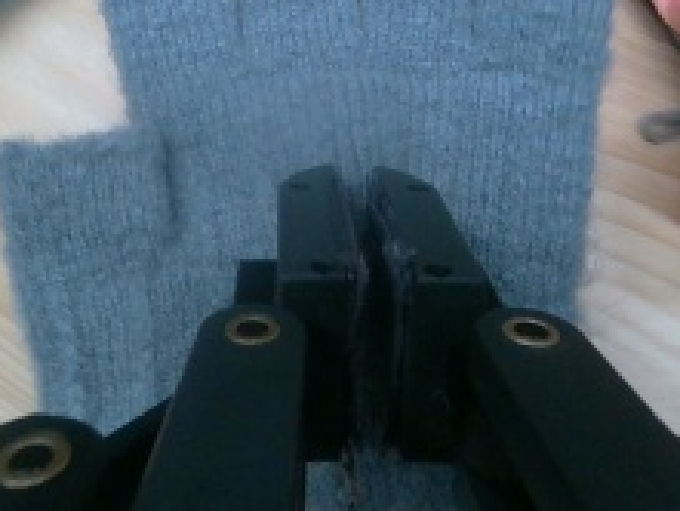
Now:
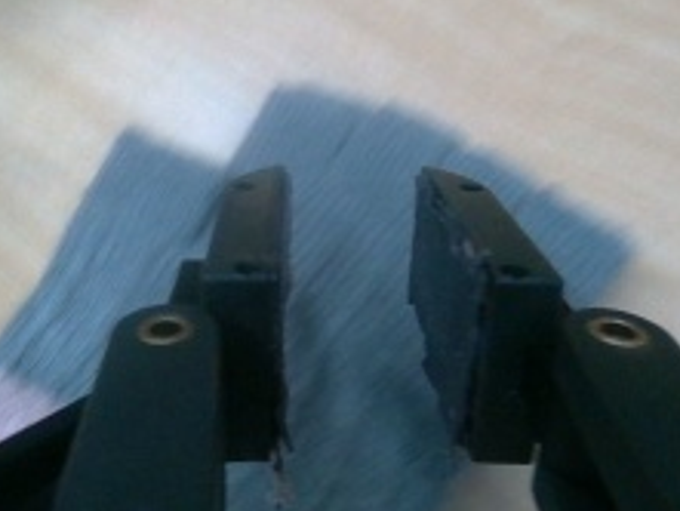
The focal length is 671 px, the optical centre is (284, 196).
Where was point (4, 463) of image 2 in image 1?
on the gripper
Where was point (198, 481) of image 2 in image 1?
on the gripper
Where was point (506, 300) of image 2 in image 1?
on the gripper
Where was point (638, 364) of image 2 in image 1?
on the gripper
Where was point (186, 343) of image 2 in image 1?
on the gripper
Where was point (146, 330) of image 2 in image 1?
on the gripper
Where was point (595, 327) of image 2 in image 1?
on the gripper
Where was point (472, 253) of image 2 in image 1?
on the gripper
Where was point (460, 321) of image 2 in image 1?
on the gripper
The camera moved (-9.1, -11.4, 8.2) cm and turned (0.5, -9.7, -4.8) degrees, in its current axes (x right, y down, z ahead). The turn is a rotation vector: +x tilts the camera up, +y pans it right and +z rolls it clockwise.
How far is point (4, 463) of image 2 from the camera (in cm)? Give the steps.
Match in image 1: it moves with the camera, so can't triangulate
Depth by eye ≈ 5.6 cm
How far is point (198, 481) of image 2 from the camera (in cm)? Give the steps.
Match in image 1: it moves with the camera, so can't triangulate
Depth by eye ≈ 4.8 cm
